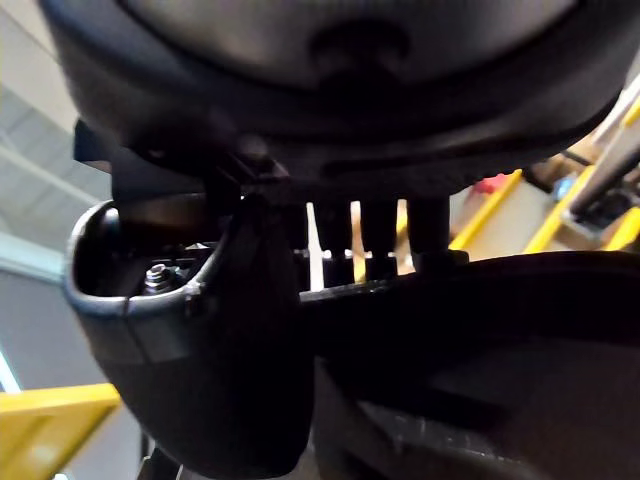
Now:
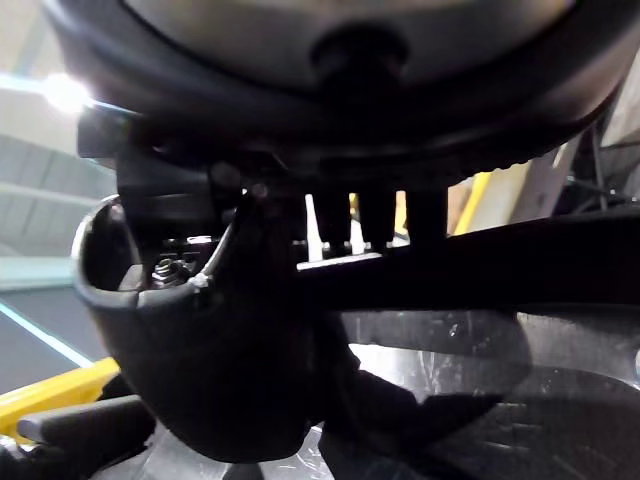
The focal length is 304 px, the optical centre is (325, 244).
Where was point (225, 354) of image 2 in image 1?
on the gripper
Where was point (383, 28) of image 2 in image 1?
on the gripper
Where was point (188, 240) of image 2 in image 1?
moved
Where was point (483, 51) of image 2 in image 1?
on the gripper
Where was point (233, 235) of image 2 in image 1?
on the gripper
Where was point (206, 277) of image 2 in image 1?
moved
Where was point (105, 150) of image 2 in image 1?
on the gripper
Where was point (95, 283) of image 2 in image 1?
on the gripper
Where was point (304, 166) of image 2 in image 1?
on the gripper
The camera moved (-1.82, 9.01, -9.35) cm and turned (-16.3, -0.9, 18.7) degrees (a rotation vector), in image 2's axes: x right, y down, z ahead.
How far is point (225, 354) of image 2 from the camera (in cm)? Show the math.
Match in image 1: it moves with the camera, so can't triangulate
Depth by eye ≈ 7.2 cm
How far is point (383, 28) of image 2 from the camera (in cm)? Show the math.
Match in image 1: it moves with the camera, so can't triangulate
Depth by eye ≈ 4.7 cm
